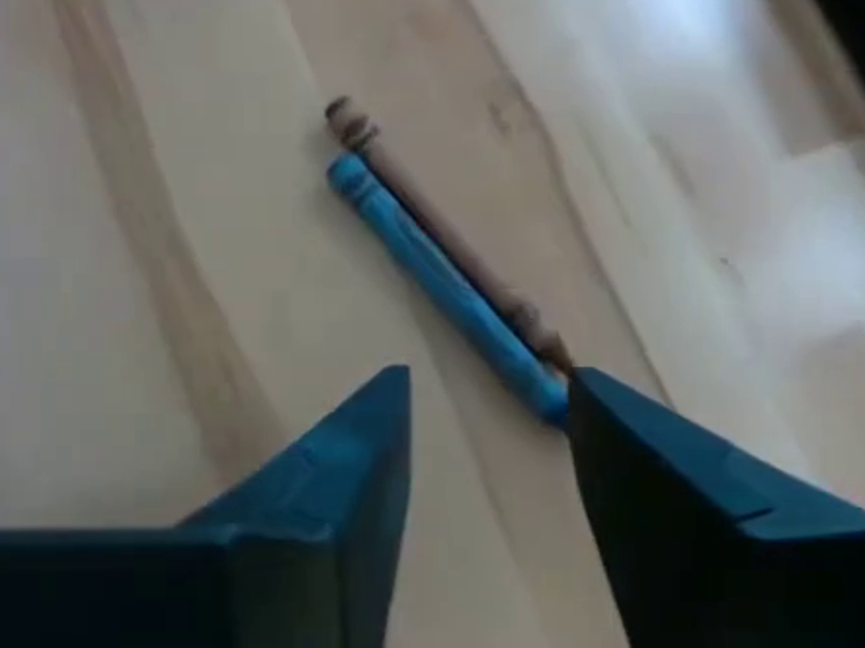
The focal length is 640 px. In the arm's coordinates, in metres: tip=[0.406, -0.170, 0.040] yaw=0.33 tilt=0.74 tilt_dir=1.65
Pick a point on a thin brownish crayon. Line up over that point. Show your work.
Thin brownish crayon: pixel (452, 239)
Where the gripper would land: (453, 437)
Gap right in the image ≈ -0.002 m
Gap up in the image ≈ 0.048 m
Image right, in the arm's axes = (cos(yaw), sin(yaw)) = (cos(0.33), sin(0.33)) = (0.946, 0.324)
Image up, in the arm's axes = (-sin(yaw), cos(yaw)) = (-0.324, 0.946)
Move = gap right × image right + gap up × image up = -0.002 × (0.946, 0.324) + 0.048 × (-0.324, 0.946) = (-0.017, 0.045) m
New position = tip + move = (0.406, -0.170) + (-0.017, 0.045) = (0.389, -0.125) m
Length of the move = √((-0.017)² + 0.045²) = 0.048 m
Lined up already (within 0.02 m)? 0.048 ≥ 0.02, so no
